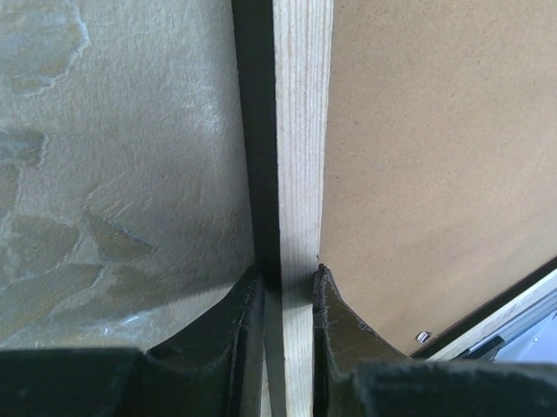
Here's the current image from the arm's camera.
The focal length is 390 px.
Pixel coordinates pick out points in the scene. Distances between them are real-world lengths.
[request] How far are the spot at pixel (33, 155) and the spot at pixel (59, 306) from each other? Reply in plain English.
[reply] Estimated: 0.048 m.
[request] Depth to the spot at pixel (109, 305), please. Reply in plain English.
[reply] It's about 0.125 m away.
[request] Ranking the spot at pixel (59, 306) and the spot at pixel (130, 39) by distance from the camera, which comes out farther? Reply in plain English.
[reply] That would be the spot at pixel (59, 306).
[request] Let me know the depth of the spot at pixel (256, 324). Reply in plain English.
[reply] The camera is 0.089 m from the spot at pixel (256, 324).
[request] Depth estimate for the spot at pixel (35, 96), please. Reply in plain English.
[reply] Looks like 0.084 m.
[request] Tell me the distance between the spot at pixel (197, 343) and the spot at pixel (35, 96). Reply in plain English.
[reply] Approximately 0.061 m.
[request] Looking at this photo, what's the depth of the spot at pixel (197, 343)? Reply in plain English.
[reply] That's 0.078 m.
